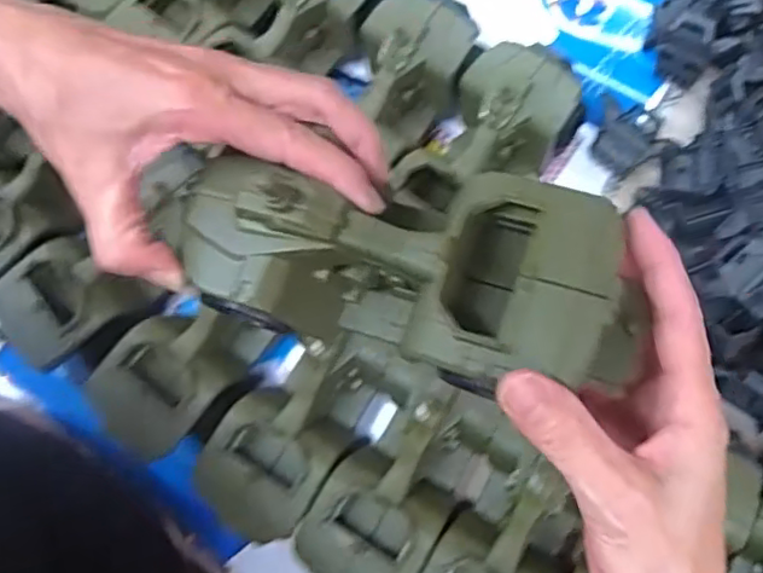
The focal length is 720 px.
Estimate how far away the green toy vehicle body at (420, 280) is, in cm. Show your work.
Edges: (183, 262), (642, 292)
Physical size ≈ 18.0 cm
Size in pixels = √((642 − 183)² + (292 − 262)²) = 460 px
Distance from the camera = focal length × physical size ÷ size in pixels = 720 × 18.0 ÷ 460 = 28.2 cm
